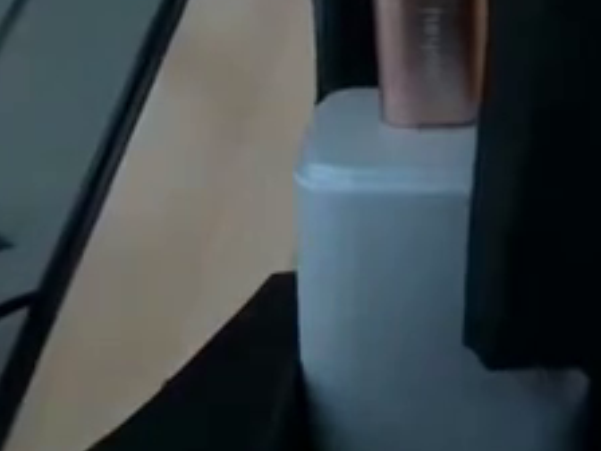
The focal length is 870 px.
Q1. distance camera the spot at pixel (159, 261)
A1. about 363 mm

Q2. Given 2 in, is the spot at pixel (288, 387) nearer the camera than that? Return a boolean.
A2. false

